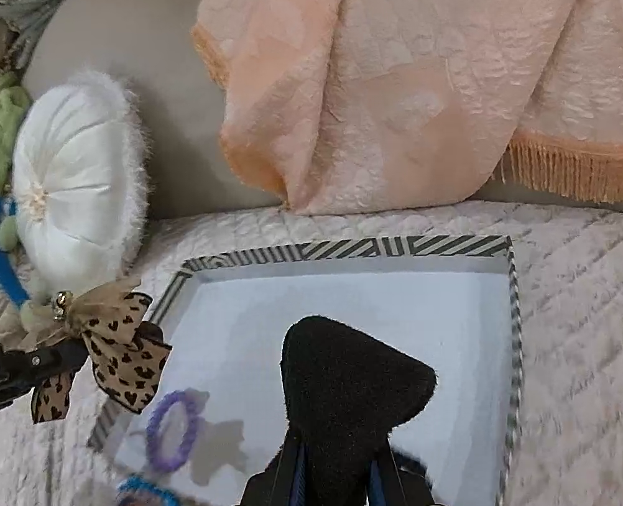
**Question:** How far do you reckon the striped box at 513,339 is from the spot at 246,402? Tell me briefly.
**Answer:** Straight line: 20.1 centimeters.

**Question:** Give the depth of the spot at 382,196 relative to the camera. Tell me briefly.
**Answer:** I'd estimate 38.8 centimeters.

**Question:** Compute the depth of the striped box at 513,339 in camera coordinates. Tell me briefly.
**Answer:** Maybe 21.0 centimeters.

**Question:** Given the peach blanket at 418,59 and the round white cushion at 76,196, return the one closer to the camera. Tell me briefly.
**Answer:** The peach blanket is nearer the lens.

**Question:** Straight-line distance, the peach blanket at 418,59 to the round white cushion at 76,196? Tell me briefly.
**Answer:** I get 45.7 centimeters.

**Question:** What's the z-distance of the spot at 446,167 from the camera? Tell me briefly.
**Answer:** It's 33.3 centimeters away.

